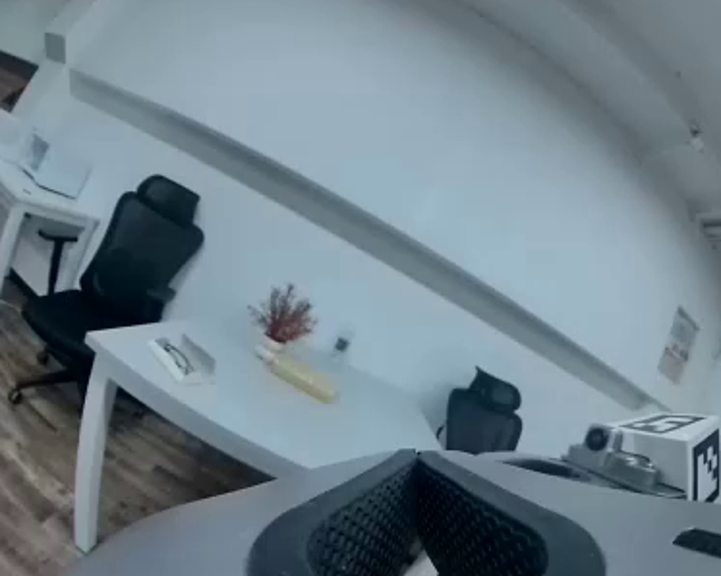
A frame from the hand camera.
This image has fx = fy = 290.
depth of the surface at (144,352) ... 0.6 meters
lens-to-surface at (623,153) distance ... 1.5 meters
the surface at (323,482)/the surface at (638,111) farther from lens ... The surface at (638,111)
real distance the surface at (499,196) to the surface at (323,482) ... 1.6 meters
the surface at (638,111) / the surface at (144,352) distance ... 2.8 meters
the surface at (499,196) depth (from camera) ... 1.4 meters
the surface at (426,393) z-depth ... 1.5 meters
